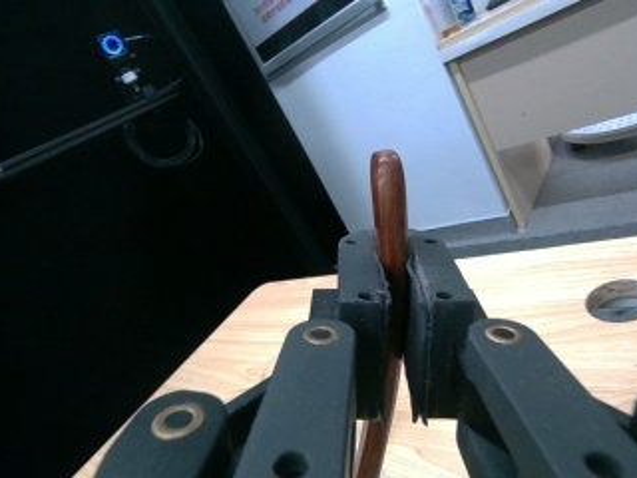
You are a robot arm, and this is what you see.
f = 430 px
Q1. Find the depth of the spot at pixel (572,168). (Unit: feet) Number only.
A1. 5.6

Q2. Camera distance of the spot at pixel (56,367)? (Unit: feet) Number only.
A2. 4.2

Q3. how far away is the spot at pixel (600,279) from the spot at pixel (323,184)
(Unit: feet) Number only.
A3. 4.6

